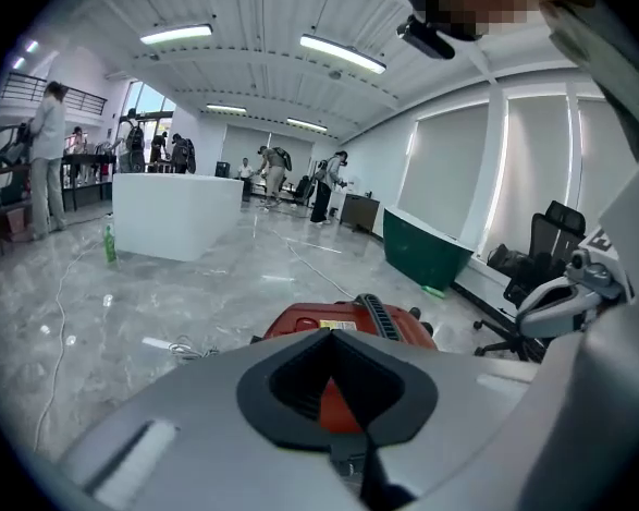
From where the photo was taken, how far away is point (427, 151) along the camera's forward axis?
2.186 metres

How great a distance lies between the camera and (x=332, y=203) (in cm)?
510.8

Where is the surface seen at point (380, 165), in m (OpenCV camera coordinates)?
(1.399, -2.102, 3.343)

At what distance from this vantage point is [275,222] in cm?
261.3

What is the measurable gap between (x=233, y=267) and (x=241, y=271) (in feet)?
0.277

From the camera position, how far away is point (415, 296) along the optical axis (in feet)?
4.152

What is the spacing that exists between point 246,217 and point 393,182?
2.854 metres

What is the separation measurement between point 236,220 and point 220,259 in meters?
1.130

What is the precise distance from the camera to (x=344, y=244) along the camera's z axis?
2.287m

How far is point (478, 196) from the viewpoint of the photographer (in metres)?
1.343

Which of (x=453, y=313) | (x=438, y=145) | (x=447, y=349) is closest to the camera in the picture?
(x=447, y=349)

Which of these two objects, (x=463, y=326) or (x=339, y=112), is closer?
(x=463, y=326)

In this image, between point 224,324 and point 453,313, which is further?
point 453,313

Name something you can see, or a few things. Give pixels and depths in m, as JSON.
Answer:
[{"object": "vacuum", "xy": [353, 320], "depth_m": 0.242}]

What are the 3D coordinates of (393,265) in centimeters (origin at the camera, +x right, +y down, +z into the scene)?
(88.5, 12.2, 185.0)

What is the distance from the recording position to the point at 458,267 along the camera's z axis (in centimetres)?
128.7

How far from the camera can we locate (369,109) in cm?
299.7

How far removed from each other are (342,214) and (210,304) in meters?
3.524
